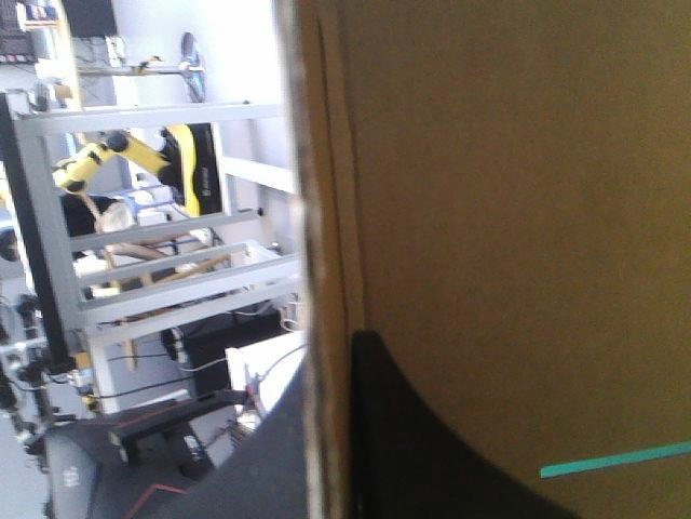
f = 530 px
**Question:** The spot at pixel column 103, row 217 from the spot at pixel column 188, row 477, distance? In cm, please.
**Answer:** about 290.1cm

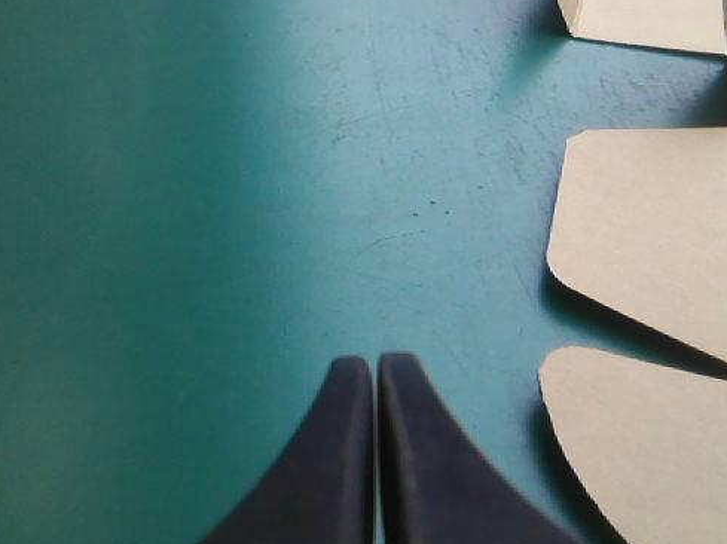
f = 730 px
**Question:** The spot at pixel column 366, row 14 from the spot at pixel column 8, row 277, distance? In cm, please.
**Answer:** about 32.5cm

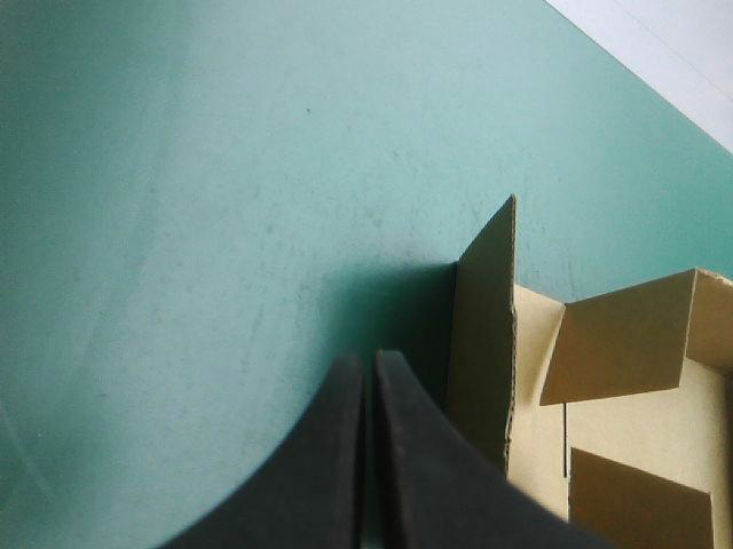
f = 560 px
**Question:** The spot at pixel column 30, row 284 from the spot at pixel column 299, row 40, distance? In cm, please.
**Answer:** about 21.9cm

